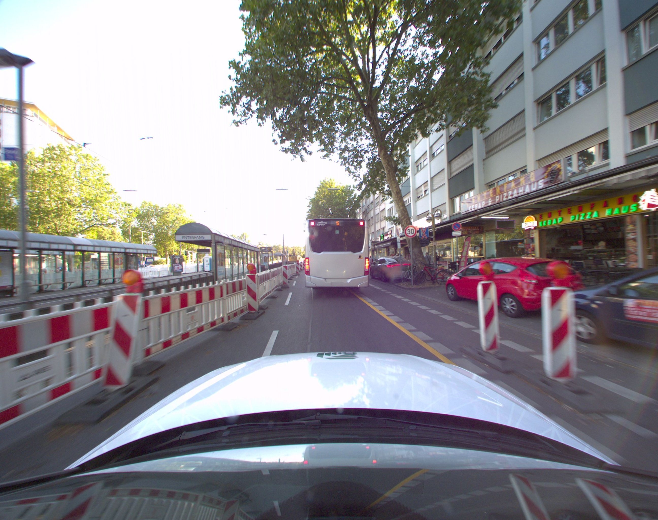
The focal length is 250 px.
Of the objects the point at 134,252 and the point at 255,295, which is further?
the point at 134,252

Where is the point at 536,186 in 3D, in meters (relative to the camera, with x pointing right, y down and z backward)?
(7.81, -2.75, -9.47)

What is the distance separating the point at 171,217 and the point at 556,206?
243 feet

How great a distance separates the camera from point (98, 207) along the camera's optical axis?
3633 cm

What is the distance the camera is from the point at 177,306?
165 inches

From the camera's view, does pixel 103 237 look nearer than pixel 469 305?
No

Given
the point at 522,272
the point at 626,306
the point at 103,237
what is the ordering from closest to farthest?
the point at 626,306 < the point at 522,272 < the point at 103,237

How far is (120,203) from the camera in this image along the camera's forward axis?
39.0 meters

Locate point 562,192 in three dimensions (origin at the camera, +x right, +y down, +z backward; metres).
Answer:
(7.73, -2.20, -8.30)

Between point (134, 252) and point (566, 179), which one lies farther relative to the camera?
point (134, 252)

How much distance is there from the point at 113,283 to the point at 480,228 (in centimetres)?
2612

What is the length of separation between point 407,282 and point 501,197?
5.78m

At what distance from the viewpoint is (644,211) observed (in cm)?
781

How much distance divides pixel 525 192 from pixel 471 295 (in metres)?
5.79

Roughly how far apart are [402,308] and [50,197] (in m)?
49.3

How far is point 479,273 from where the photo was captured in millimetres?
7602

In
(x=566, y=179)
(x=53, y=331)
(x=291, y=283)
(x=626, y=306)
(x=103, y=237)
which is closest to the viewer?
(x=53, y=331)

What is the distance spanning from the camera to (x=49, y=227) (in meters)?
31.1

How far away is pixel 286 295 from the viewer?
34.6 ft

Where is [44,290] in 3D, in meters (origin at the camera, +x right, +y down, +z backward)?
(-15.73, 1.69, -13.38)

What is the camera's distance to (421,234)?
15427 mm

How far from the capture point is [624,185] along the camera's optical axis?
801 centimetres

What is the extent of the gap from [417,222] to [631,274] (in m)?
17.7
